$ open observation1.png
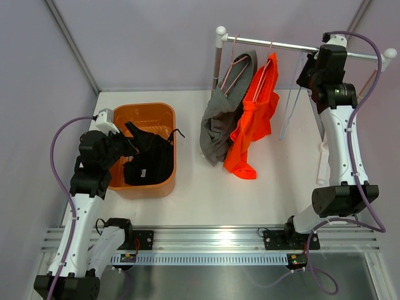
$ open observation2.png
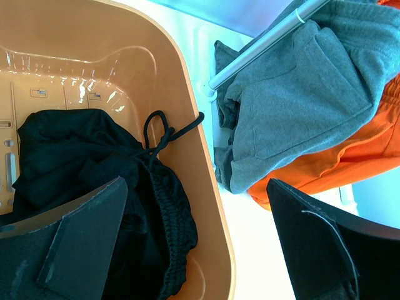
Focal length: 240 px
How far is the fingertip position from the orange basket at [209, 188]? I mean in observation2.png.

Approximately 140 millimeters.

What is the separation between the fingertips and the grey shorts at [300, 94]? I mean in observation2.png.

Approximately 255 millimeters.

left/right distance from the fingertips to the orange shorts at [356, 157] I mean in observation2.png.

Right 241 millimeters.

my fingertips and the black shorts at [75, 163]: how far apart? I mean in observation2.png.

Approximately 188 millimeters.

